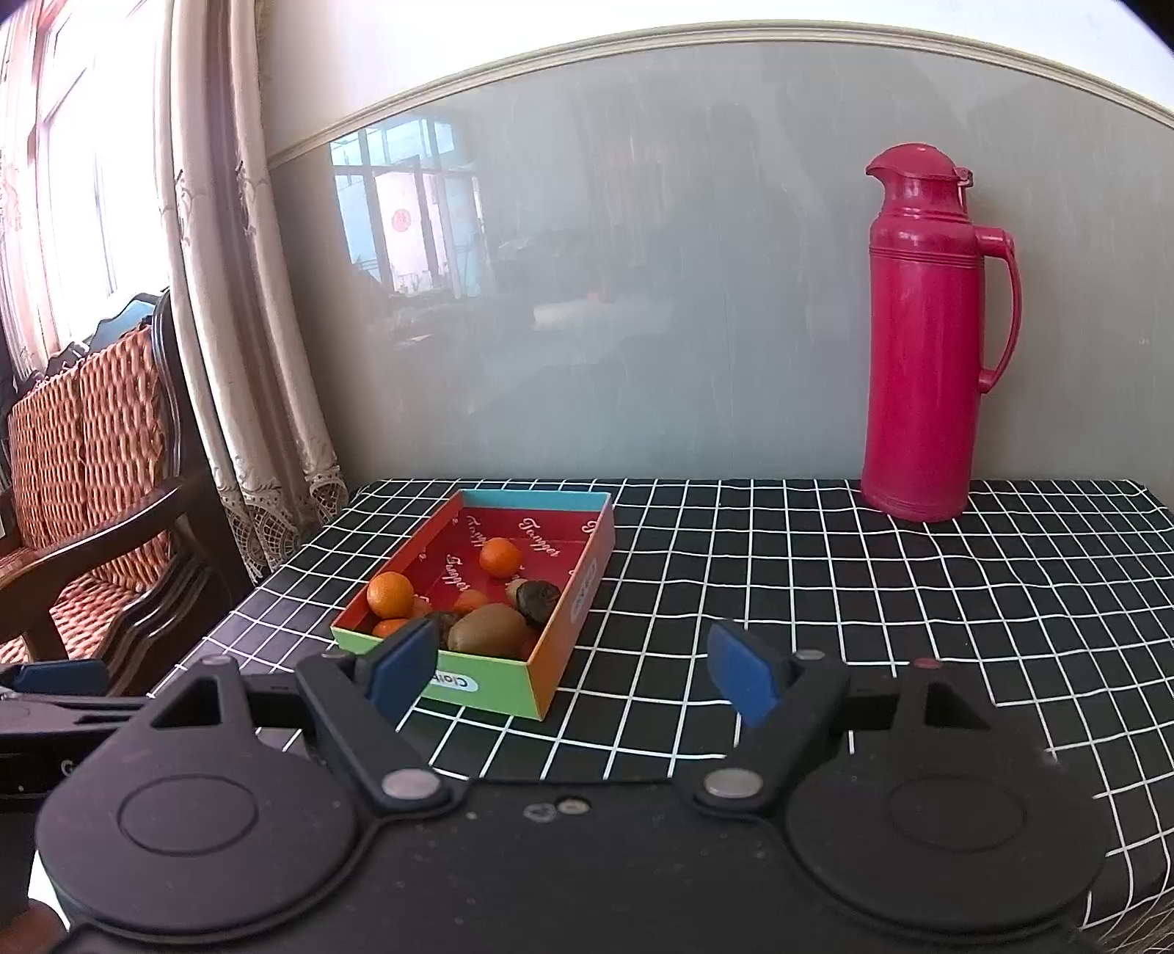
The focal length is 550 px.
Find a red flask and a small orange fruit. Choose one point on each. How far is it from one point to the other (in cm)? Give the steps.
Red flask: at (927, 379), depth ≈ 44.5 cm
Small orange fruit: at (389, 594), depth ≈ 41.0 cm
Difference across the image ≈ 52.6 cm
Depth difference = 44.5 − 41.0 = 3.5 cm
Straight-line distance = √(difference across the image² + depth difference²) = √(52.6² + 3.5²) = 52.7 cm
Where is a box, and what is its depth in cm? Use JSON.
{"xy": [564, 531], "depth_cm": 55.7}
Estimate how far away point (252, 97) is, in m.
0.53
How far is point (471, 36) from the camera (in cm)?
50.4
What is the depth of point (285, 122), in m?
0.62
